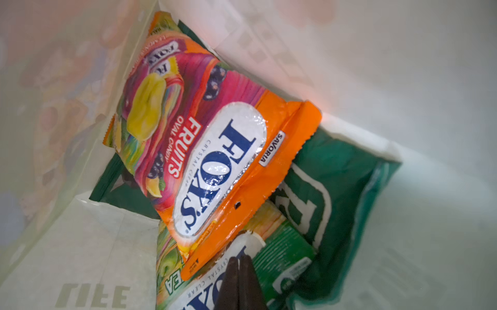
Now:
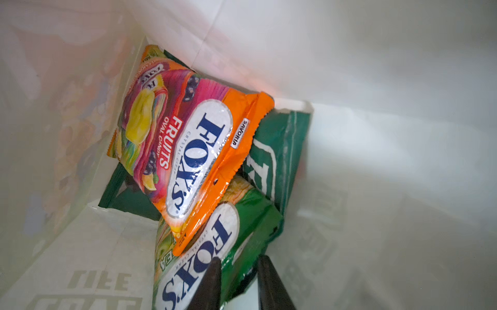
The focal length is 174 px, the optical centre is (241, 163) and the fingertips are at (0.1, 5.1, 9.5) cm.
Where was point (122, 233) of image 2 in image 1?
[117, 234]
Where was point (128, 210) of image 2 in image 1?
[124, 206]
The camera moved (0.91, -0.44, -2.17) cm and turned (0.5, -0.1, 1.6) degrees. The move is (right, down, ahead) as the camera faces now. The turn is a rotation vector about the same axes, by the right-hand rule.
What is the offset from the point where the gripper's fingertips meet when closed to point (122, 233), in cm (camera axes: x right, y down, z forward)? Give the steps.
Same point in image 1: (117, 234)
Lens distortion: small
Without the rotation = (117, 234) rotated by (-0.5, 0.1, -1.6) degrees = (119, 239)
Shift in y = 239 - 233 = 6 px, too small to triangulate
Depth by eye ≈ 20.6 cm
Right of the camera ≈ -14.0 cm
Down from the camera ≈ 7.6 cm
From the fingertips = (right, down, depth) - fingertips = (-14.0, 7.6, 20.6) - (0.1, 5.1, 9.5) = (-14.1, 2.5, 11.1) cm
Between the fingers? no
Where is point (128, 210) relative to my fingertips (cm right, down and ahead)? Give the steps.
Same point in image 1: (124, 206)
Lens distortion: small
Without the rotation = (124, 206) rotated by (-0.5, 0.1, -1.6) degrees = (125, 211)
Shift in x = 125 - 128 = -3 px, too small to triangulate
Depth by eye ≈ 22.4 cm
Right of the camera ≈ -14.4 cm
Down from the camera ≈ 5.6 cm
From the fingertips = (right, down, depth) - fingertips = (-14.4, 5.6, 22.4) - (0.1, 5.1, 9.5) = (-14.5, 0.5, 12.9) cm
Between the fingers? no
